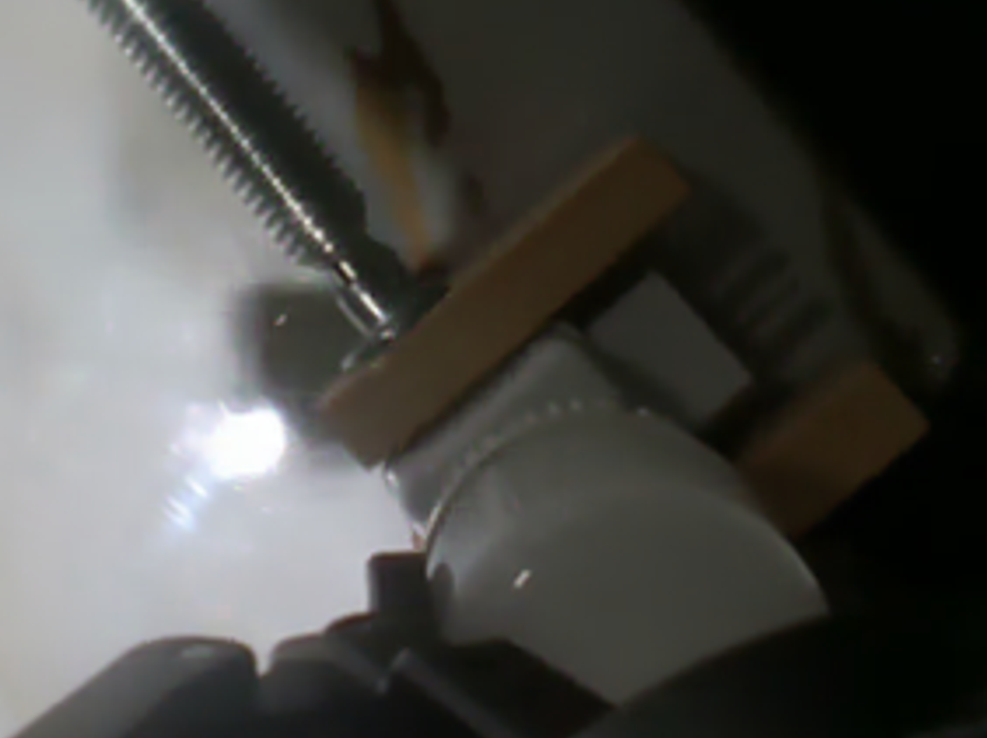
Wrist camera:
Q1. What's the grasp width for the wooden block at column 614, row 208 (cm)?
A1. Maybe 1.7cm.

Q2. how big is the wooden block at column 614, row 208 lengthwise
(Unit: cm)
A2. Roughly 7.6cm.

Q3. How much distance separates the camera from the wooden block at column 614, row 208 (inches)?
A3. The camera is 10.9in from the wooden block at column 614, row 208.

